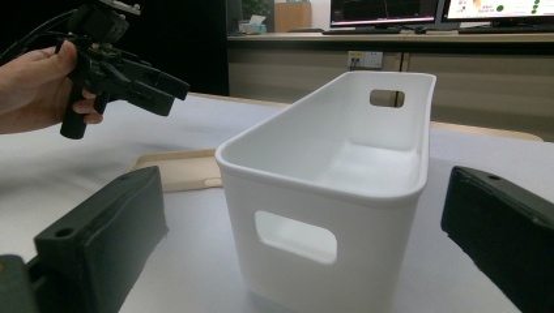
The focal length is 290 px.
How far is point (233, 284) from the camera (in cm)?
18.5
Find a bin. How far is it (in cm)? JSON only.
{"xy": [327, 196], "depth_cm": 11.4}
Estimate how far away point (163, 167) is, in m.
0.337
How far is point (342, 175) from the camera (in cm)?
31.3
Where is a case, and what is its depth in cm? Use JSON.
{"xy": [178, 171], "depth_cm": 33.0}
